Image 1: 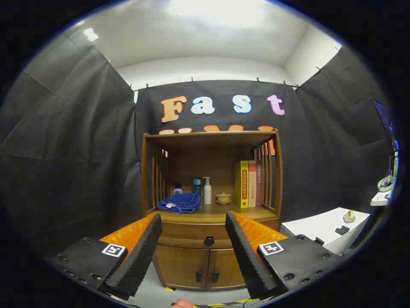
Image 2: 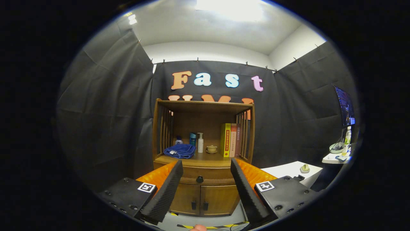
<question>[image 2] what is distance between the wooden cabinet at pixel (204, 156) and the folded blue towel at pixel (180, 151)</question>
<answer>185 mm</answer>
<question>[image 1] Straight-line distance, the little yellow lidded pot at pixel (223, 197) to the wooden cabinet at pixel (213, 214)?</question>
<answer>218 mm</answer>
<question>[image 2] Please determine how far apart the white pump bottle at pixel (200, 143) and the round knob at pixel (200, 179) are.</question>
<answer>424 mm</answer>
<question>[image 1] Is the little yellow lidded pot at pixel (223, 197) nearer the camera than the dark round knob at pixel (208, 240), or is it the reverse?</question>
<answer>the dark round knob</answer>
